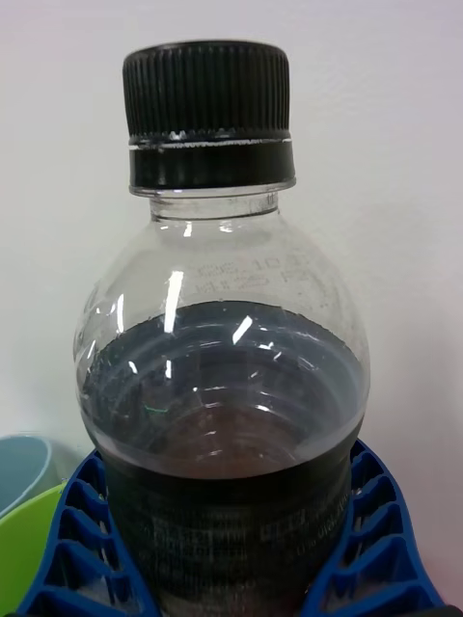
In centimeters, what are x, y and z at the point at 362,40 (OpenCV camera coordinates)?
(7.5, -15.1, 20.8)

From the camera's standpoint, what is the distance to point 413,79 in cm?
20.8

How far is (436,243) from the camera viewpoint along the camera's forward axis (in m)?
0.232

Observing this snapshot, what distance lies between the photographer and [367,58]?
210 millimetres

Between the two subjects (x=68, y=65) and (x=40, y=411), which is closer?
(x=68, y=65)

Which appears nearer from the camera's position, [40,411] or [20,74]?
[20,74]

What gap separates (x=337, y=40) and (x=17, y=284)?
31.3cm

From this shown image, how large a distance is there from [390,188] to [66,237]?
0.247 m

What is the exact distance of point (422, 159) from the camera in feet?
0.719

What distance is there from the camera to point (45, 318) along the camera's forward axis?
0.351m

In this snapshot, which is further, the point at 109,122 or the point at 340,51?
the point at 109,122

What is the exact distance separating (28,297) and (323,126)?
286mm

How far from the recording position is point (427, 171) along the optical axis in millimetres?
220

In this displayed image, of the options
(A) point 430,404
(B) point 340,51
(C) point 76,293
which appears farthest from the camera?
(C) point 76,293

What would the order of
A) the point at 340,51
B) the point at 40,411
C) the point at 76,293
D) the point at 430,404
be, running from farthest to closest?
the point at 40,411 → the point at 76,293 → the point at 430,404 → the point at 340,51

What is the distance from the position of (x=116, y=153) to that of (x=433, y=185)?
21.3cm

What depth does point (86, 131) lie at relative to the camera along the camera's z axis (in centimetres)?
27.4

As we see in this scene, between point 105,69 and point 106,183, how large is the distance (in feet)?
0.246

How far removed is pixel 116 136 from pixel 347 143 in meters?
0.160

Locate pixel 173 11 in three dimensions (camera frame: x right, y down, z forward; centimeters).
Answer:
(-3.4, -18.6, 23.2)

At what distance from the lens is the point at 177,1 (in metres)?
0.229

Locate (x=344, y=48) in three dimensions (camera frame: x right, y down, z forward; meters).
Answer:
(0.066, -0.149, 0.212)

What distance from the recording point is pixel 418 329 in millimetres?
252
